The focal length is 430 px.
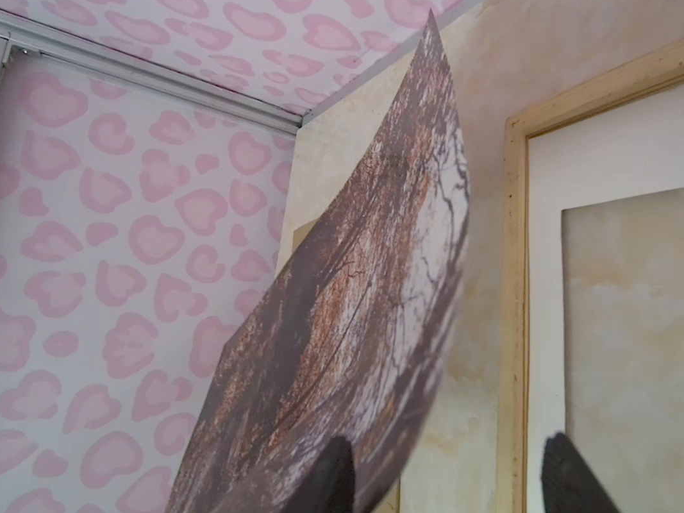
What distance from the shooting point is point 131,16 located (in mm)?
604

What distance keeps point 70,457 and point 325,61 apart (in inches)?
24.47

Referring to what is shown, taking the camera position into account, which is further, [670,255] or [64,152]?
[64,152]

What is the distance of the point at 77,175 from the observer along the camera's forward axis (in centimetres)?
72.3

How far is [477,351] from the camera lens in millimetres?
303

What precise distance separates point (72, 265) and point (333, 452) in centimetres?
73.0

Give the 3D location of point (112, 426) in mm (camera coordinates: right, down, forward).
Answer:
(-315, 225, 745)

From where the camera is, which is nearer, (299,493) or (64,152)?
(299,493)

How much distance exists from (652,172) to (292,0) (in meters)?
0.428

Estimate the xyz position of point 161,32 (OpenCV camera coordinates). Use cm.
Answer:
(-23.2, -28.4, 62.7)

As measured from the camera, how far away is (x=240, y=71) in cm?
69.4

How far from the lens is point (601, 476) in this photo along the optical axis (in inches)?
8.23

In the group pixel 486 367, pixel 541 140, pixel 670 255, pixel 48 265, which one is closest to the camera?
pixel 670 255

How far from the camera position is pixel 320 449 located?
0.543 feet

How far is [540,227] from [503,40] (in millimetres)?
157

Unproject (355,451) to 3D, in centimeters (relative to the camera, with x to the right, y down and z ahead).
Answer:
(0.6, 5.3, 13.3)

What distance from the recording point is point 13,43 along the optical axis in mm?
664

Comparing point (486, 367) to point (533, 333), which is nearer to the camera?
point (533, 333)

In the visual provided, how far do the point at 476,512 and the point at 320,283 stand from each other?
177mm

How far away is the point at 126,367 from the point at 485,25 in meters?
0.682

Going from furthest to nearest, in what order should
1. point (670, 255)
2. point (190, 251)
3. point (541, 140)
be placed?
point (190, 251), point (541, 140), point (670, 255)

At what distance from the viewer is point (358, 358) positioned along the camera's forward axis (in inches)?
6.86

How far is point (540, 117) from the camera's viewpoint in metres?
0.253
